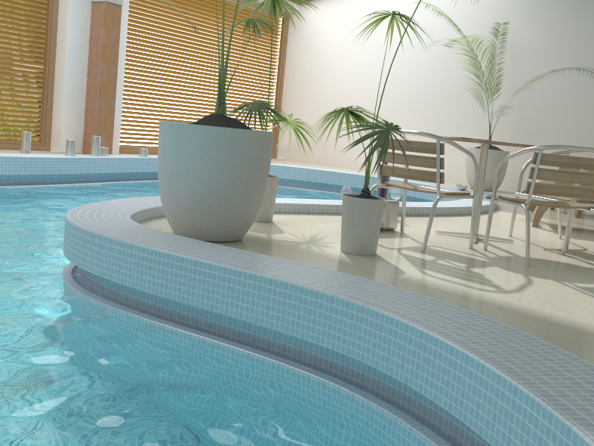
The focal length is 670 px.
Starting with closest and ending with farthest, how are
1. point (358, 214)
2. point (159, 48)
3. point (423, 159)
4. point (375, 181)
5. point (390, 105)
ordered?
point (358, 214) < point (423, 159) < point (375, 181) < point (159, 48) < point (390, 105)

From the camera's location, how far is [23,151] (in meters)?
8.27

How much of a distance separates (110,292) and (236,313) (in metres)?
0.92

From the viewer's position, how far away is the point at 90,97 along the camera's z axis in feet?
31.8

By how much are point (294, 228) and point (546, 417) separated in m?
3.06

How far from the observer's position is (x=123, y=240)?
10.4 ft

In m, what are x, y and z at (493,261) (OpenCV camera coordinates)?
(1.18, 0.23, 4.00)

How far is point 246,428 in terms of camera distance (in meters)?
2.10

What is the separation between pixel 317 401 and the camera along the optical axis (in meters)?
2.36

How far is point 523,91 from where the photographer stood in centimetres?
1094

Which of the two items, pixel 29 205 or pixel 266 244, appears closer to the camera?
pixel 266 244

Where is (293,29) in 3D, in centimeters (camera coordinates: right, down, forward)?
(-8, -395, 1358)

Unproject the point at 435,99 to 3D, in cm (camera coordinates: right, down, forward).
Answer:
(249, -221, 1185)

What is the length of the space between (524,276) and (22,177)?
5.94m

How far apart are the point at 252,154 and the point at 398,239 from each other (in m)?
1.37

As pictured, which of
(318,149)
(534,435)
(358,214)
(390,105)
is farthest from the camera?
(318,149)

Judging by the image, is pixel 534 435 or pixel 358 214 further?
pixel 358 214

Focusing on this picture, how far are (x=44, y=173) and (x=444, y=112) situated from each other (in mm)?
6988

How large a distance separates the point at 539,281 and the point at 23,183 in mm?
6048

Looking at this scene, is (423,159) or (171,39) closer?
(423,159)

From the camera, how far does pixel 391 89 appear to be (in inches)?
487

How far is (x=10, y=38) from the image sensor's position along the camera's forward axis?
30.1ft

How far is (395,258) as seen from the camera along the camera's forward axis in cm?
379
